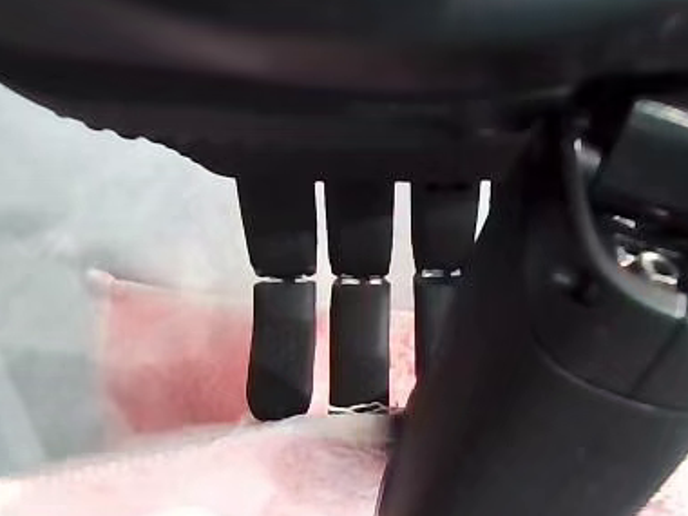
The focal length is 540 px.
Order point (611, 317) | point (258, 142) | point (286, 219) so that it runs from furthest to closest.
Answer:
point (286, 219)
point (258, 142)
point (611, 317)

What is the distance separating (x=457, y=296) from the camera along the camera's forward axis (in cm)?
6.4

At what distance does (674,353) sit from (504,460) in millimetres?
23

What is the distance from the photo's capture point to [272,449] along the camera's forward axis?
0.15 metres

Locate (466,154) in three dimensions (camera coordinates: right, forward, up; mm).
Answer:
(15, 67, 12)

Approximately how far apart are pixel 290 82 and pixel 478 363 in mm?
35

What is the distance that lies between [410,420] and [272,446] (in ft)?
0.28

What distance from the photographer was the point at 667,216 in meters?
0.05

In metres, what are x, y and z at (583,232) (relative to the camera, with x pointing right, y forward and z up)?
(0.022, 0.049, 0.002)

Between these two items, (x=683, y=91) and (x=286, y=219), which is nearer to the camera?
(x=683, y=91)

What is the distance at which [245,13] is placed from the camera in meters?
0.05

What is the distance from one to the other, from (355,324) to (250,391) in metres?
0.03

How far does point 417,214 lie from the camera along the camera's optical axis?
0.440ft

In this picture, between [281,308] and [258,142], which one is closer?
[258,142]

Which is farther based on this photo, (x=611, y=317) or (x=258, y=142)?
(x=258, y=142)

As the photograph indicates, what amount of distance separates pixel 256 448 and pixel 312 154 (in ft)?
0.36

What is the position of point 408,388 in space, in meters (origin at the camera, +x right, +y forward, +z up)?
(0.020, 0.169, -0.042)

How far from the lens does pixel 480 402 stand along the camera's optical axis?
5.9 centimetres

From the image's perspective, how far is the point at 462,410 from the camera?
0.06m

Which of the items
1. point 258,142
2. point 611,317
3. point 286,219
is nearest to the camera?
point 611,317

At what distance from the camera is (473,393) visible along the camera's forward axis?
2.36 inches

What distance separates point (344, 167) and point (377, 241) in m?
0.07

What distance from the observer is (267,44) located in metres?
0.05
